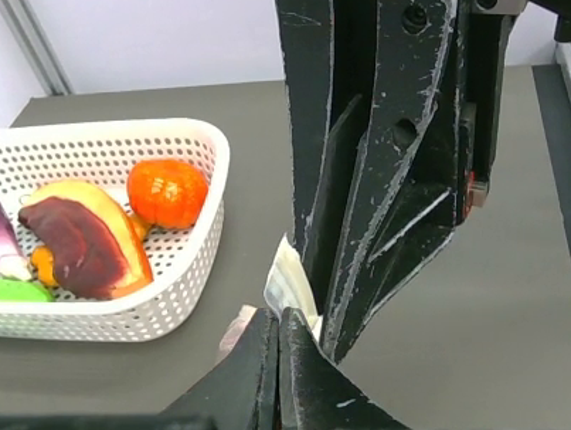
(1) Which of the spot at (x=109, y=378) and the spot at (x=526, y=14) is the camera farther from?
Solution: The spot at (x=526, y=14)
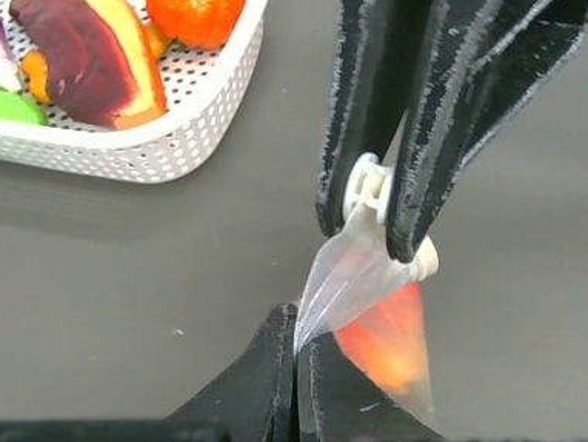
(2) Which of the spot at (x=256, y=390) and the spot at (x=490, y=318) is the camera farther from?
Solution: The spot at (x=490, y=318)
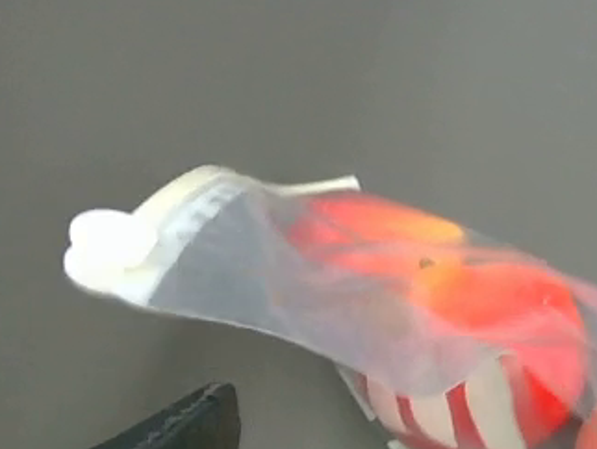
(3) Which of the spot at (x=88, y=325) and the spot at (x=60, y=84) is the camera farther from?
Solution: The spot at (x=60, y=84)
